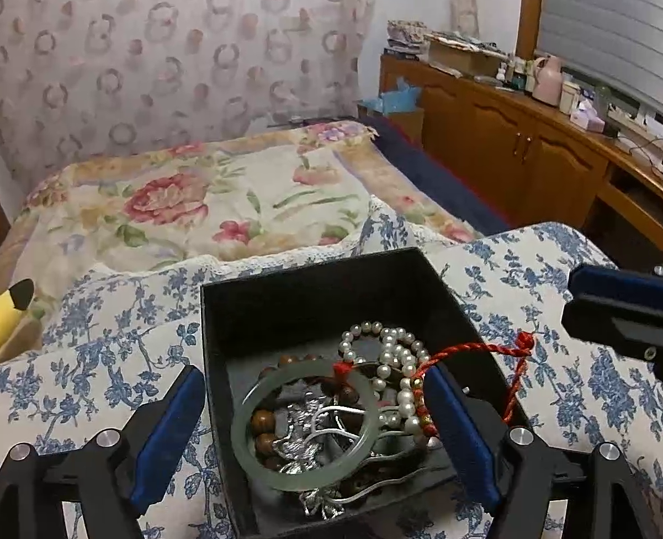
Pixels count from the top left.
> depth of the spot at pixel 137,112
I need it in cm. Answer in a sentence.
Measured from the camera, the spot at pixel 137,112 is 147.5 cm away.
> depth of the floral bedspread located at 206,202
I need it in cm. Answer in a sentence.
Measured from the camera, the floral bedspread located at 206,202 is 85.8 cm away.
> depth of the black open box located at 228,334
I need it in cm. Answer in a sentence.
Measured from the camera, the black open box located at 228,334 is 18.7 cm away.
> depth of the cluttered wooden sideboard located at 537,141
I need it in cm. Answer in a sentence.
Measured from the camera, the cluttered wooden sideboard located at 537,141 is 112.8 cm away.
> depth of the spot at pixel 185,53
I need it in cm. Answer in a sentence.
Measured from the camera, the spot at pixel 185,53 is 139.4 cm away.
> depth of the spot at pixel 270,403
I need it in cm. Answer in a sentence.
Measured from the camera, the spot at pixel 270,403 is 15.9 cm away.
